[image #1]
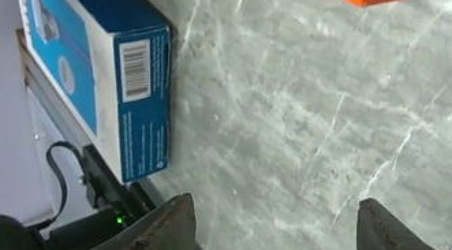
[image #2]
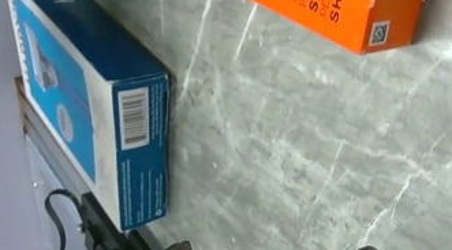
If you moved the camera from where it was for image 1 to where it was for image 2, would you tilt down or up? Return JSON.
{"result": "up"}

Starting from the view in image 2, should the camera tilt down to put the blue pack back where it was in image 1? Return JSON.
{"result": "yes"}

